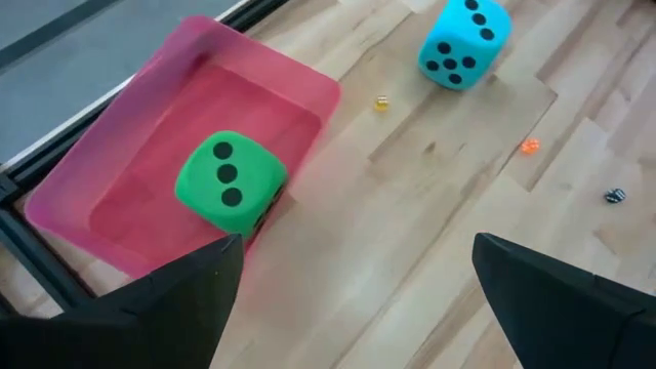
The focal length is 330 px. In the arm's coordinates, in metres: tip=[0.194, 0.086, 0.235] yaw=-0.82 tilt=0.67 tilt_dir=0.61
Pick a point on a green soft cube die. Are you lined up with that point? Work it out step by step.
Green soft cube die: pixel (229, 182)
Spot straight below the gripper: (315, 278)
Error right in the picture ≈ -0.080 m
Error up in the picture ≈ 0.076 m
Picture right, in the arm's axes = (cos(yaw), sin(yaw)) = (cos(-0.82), sin(-0.82)) = (0.682, -0.731)
Picture up, in the arm's axes = (-sin(yaw), cos(yaw)) = (0.731, 0.682)
Move = error right × picture right + error up × picture up = -0.080 × (0.682, -0.731) + 0.076 × (0.731, 0.682) = (0.001, 0.110) m
Target = tip + move = (0.194, 0.086) + (0.001, 0.110) = (0.195, 0.196) m
Distance to move = √(0.001² + 0.110²) = 0.110 m
Lined up (within 0.02 m)? 0.110 ≥ 0.02, so no
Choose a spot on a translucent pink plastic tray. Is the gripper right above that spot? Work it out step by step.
Translucent pink plastic tray: pixel (153, 134)
Spot straight below the gripper: (315, 278)
Error right in the picture ≈ -0.185 m
Error up in the picture ≈ 0.156 m
Picture right, in the arm's axes = (cos(yaw), sin(yaw)) = (cos(-0.82), sin(-0.82)) = (0.682, -0.731)
Picture up, in the arm's axes = (-sin(yaw), cos(yaw)) = (0.731, 0.682)
Move = error right × picture right + error up × picture up = -0.185 × (0.682, -0.731) + 0.156 × (0.731, 0.682) = (-0.012, 0.242) m
Target = tip + move = (0.194, 0.086) + (-0.012, 0.242) = (0.182, 0.328) m
Distance to move = √((-0.012)² + 0.242²) = 0.242 m
Lined up (within 0.02 m)? 0.242 ≥ 0.02, so no
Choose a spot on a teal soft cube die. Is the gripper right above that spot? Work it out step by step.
Teal soft cube die: pixel (462, 41)
Spot straight below the gripper: (315, 278)
Error right in the picture ≈ 0.158 m
Error up in the picture ≈ 0.252 m
Picture right, in the arm's axes = (cos(yaw), sin(yaw)) = (cos(-0.82), sin(-0.82)) = (0.682, -0.731)
Picture up, in the arm's axes = (-sin(yaw), cos(yaw)) = (0.731, 0.682)
Move = error right × picture right + error up × picture up = 0.158 × (0.682, -0.731) + 0.252 × (0.731, 0.682) = (0.292, 0.056) m
Target = tip + move = (0.194, 0.086) + (0.292, 0.056) = (0.486, 0.142) m
Distance to move = √(0.292² + 0.056²) = 0.297 m
Lined up (within 0.02 m)? 0.297 ≥ 0.02, so no
